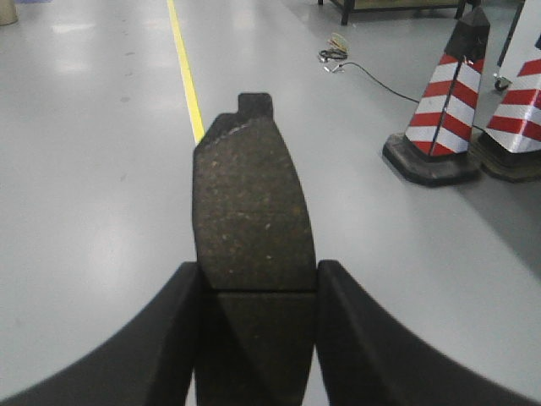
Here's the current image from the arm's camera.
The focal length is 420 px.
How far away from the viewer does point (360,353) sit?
8.8 cm
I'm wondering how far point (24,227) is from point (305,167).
114.0 cm
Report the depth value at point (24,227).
153.1 cm
